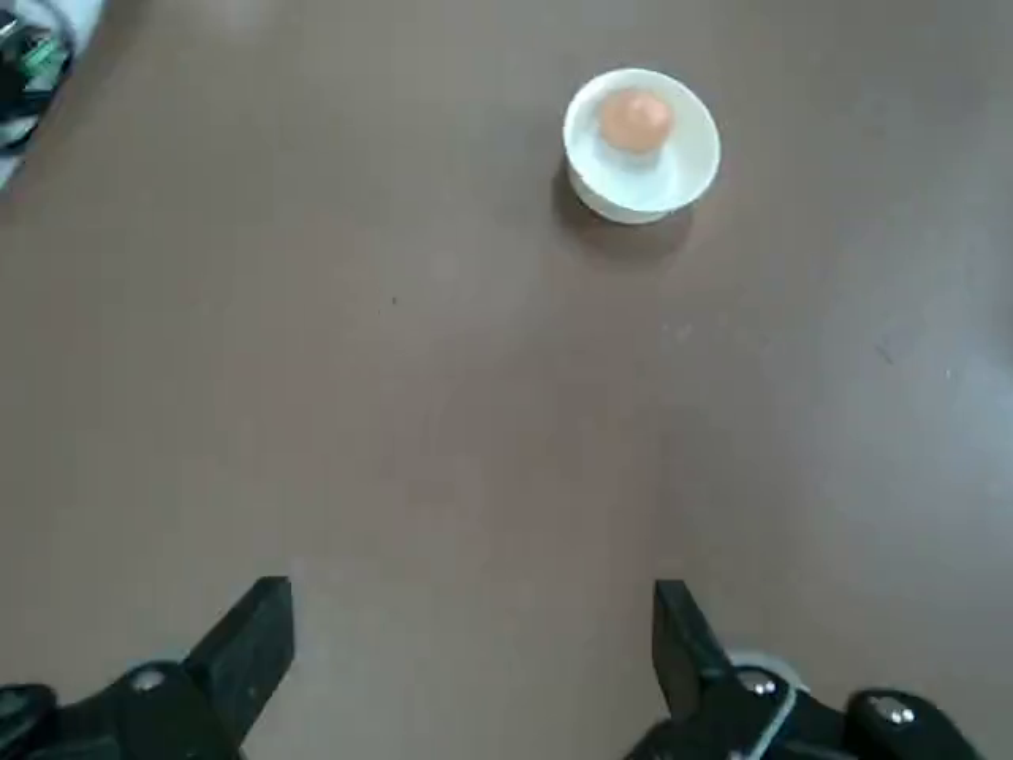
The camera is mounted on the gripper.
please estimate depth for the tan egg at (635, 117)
47.2 centimeters.
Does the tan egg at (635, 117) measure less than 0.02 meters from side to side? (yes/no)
No.
